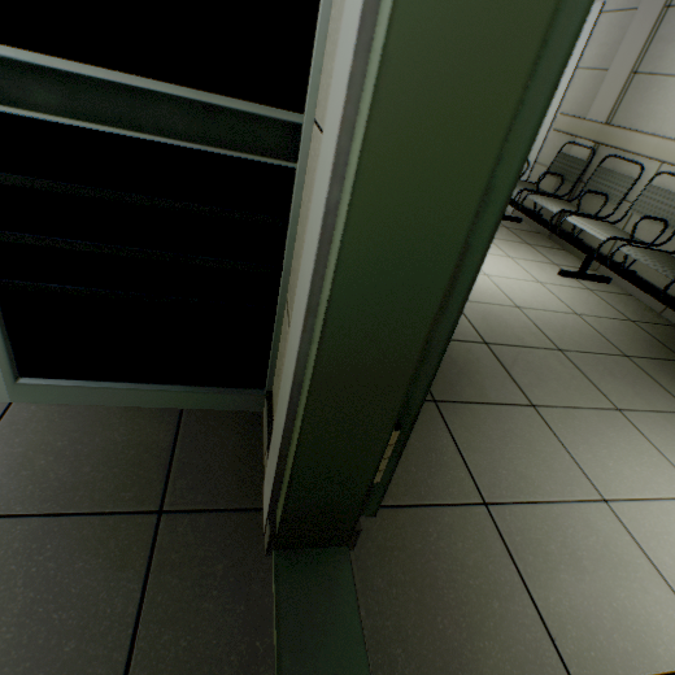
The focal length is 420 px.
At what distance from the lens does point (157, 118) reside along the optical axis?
0.98 m

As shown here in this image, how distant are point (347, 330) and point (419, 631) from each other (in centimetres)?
81

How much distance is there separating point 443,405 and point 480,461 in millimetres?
299

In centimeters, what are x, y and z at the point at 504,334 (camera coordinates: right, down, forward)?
(99, -2, 243)

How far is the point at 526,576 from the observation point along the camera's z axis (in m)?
1.17

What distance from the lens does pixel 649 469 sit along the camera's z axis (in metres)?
1.67

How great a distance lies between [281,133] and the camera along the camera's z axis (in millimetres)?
1029

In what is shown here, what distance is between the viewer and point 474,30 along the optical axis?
1.63 ft

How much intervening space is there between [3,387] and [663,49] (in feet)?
16.9

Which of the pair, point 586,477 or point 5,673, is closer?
point 5,673

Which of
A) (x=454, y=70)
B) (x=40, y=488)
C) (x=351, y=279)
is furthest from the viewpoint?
(x=40, y=488)

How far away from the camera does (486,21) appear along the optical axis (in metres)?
0.49

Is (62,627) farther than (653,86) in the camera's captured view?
No

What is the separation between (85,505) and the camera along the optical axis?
110 centimetres

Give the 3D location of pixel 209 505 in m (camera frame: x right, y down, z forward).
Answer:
(-0.36, 0.47, 1.17)

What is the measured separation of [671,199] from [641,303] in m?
0.84

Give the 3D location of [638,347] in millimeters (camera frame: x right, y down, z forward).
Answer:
(1988, 66, 2674)

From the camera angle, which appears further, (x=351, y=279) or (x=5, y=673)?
(x=5, y=673)

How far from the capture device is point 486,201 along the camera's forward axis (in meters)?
0.71

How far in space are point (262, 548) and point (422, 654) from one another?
0.46 m

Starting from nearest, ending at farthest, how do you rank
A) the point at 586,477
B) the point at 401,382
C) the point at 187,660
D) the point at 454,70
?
1. the point at 454,70
2. the point at 401,382
3. the point at 187,660
4. the point at 586,477

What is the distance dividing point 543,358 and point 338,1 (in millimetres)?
2007

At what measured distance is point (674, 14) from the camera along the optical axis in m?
3.46
